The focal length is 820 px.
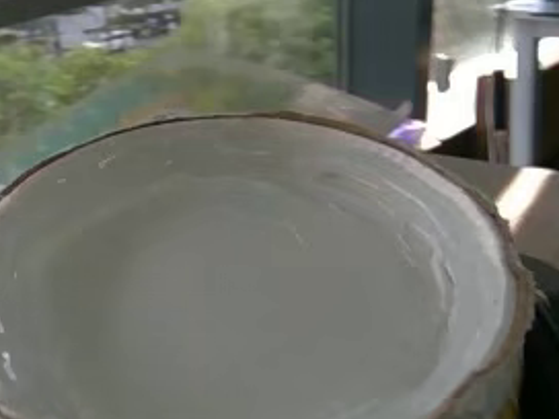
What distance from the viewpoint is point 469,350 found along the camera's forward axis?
67 mm

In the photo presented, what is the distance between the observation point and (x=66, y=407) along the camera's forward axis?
0.060 meters

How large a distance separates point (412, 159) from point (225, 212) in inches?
0.78

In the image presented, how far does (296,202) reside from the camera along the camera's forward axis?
0.084m

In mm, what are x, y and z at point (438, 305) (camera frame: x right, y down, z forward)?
(13, 8, 71)

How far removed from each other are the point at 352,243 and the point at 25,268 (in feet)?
0.101

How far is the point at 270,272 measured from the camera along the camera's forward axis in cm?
7.6

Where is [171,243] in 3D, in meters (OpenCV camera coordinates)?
(-0.010, 0.003, 0.078)

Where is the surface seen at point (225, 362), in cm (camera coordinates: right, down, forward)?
(-0.5, 1.3, 6.6)

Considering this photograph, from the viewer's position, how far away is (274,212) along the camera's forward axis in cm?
8.3

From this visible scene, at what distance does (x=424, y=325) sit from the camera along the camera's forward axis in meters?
0.070

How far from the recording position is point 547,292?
0.079 m

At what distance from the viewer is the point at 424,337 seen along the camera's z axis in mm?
68

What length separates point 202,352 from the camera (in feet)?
0.220
